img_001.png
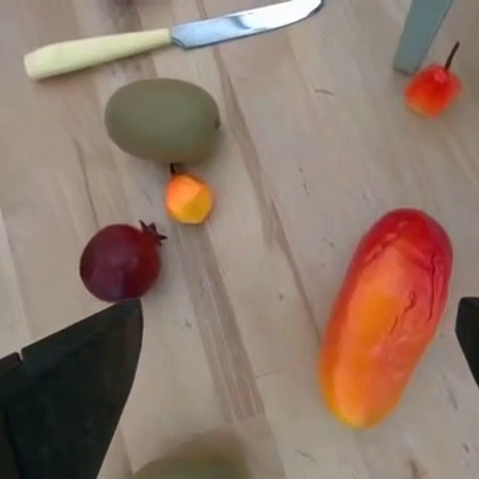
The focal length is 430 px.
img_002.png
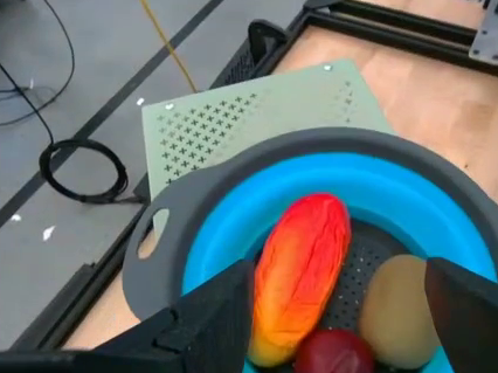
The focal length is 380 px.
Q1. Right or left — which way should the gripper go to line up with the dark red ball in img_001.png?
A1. left

